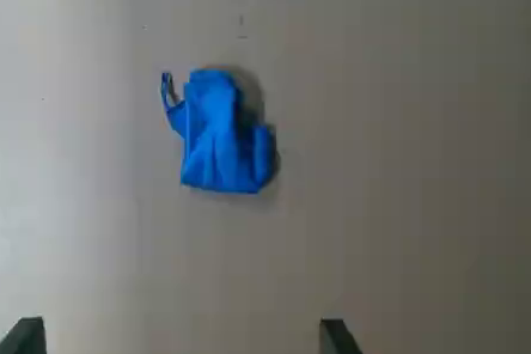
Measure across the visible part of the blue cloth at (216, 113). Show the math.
True size: about 15.0 cm
Opposite edges: (207, 69), (234, 192)
Apparent size = sqrt((234 - 207)^2 + (192 - 69)^2) = 126 px
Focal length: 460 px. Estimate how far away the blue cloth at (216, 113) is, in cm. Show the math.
Depth = focal length * true size / apparent size = 460 * 15.0 / 126 = 54.8 cm
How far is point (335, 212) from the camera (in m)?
0.58
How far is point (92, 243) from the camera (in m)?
0.60
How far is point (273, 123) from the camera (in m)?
0.57
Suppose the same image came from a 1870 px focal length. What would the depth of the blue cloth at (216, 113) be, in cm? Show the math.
Depth = focal length * true size / apparent size = 1870 * 15.0 / 126 = 222.6 cm
